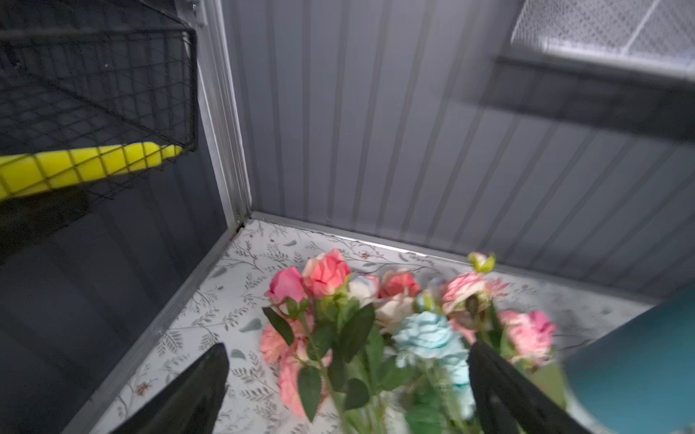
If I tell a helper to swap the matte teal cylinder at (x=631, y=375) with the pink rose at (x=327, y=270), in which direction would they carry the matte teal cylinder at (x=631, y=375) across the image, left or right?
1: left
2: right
1
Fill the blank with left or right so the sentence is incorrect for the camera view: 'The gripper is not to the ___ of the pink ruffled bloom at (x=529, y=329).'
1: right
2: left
2
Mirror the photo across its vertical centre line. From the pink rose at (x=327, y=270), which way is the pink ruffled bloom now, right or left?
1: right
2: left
2
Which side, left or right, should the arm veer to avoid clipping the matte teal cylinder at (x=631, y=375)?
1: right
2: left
2
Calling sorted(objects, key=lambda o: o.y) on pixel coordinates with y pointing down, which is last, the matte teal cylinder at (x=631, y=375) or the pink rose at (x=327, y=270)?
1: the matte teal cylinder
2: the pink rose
1
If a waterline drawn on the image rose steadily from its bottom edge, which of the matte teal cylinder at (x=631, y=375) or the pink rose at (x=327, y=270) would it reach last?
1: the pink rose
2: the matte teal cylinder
1
